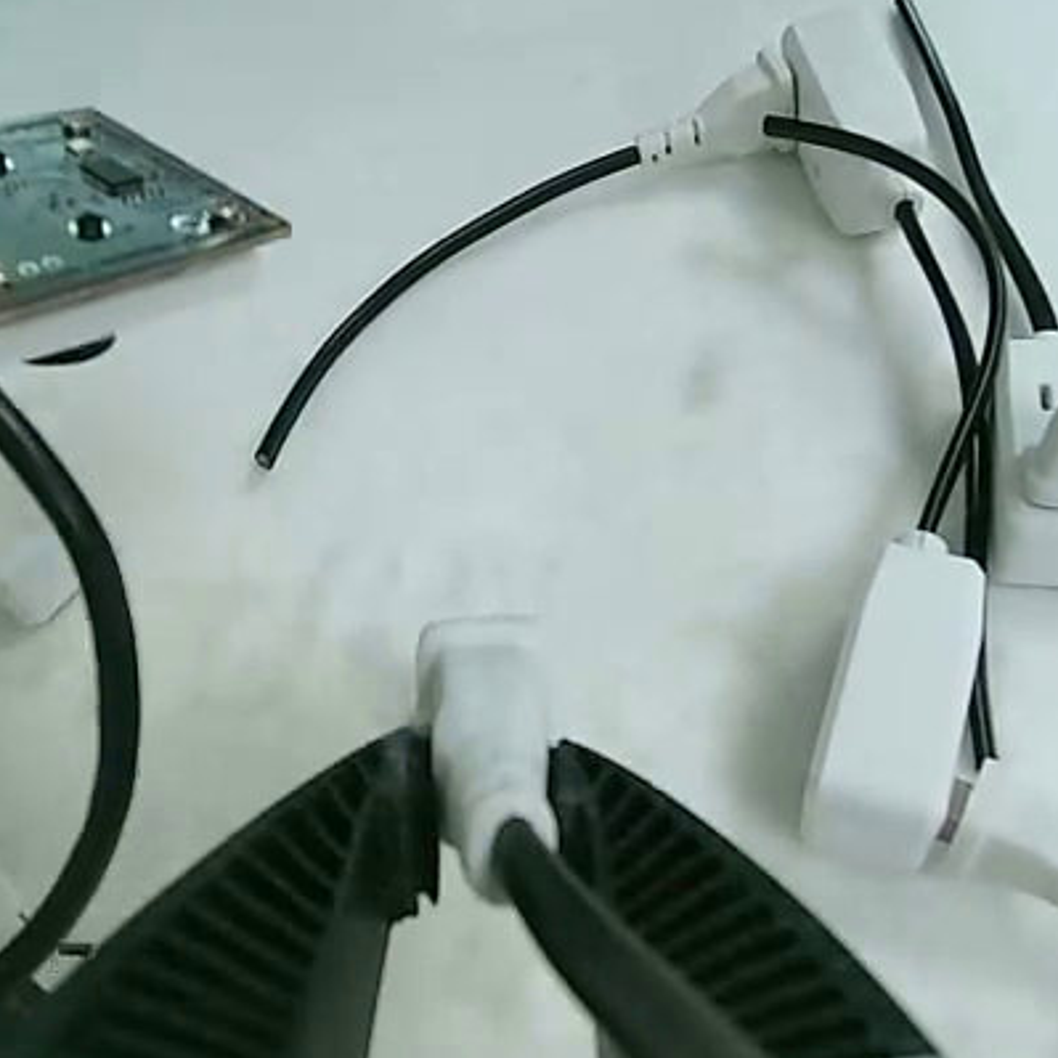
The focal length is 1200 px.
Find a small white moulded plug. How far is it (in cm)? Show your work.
Location: (481, 696)
Opposite edges: (433, 769), (548, 750)
Span in the image = √((548 − 433)² + (769 − 750)²) = 117 px
Physical span ≈ 1.3 cm
Depth = focal length × physical span ÷ span in the image = 1200 × 1.3 ÷ 117 = 13.3 cm
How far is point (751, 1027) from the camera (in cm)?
8.7
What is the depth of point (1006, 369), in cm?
23.9
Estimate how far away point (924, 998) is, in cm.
19.7
